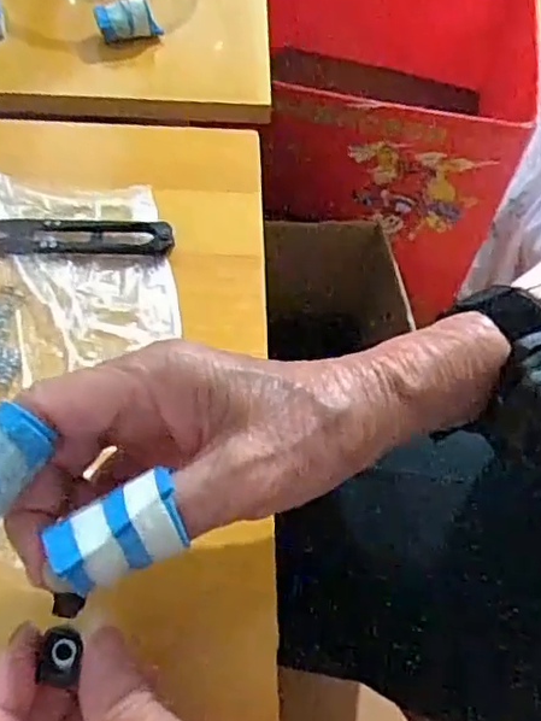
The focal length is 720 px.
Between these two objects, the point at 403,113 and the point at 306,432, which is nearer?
the point at 306,432

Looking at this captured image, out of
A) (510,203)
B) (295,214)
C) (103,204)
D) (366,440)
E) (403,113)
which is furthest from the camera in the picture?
(510,203)

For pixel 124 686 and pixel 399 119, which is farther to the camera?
pixel 399 119

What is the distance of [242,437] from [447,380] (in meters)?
0.079

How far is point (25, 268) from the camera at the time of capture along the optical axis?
1.162 feet

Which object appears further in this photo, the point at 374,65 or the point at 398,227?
the point at 374,65

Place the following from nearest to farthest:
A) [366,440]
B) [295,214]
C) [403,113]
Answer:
[366,440], [403,113], [295,214]

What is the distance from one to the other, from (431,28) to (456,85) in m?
0.105

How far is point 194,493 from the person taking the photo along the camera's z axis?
0.210 m

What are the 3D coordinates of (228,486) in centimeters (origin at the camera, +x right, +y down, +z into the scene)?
(-1.2, 3.7, 21.1)

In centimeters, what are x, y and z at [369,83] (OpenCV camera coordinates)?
(14.7, -41.1, 105.8)

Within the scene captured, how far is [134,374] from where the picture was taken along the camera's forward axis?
0.214 metres

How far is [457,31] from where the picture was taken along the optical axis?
1.008 meters

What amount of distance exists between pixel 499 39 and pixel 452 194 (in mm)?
388

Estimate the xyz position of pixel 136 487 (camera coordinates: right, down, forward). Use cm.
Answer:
(-4.0, 3.7, 21.2)

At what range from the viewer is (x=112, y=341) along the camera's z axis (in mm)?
335

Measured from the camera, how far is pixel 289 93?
69.9 cm

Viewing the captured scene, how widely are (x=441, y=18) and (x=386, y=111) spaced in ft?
1.234

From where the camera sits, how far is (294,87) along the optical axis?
2.308ft

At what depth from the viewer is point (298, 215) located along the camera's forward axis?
0.815m

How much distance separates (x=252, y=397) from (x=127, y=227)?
0.188m

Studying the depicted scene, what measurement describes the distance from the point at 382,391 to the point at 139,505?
9.0 cm

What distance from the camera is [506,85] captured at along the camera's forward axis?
1.092 meters
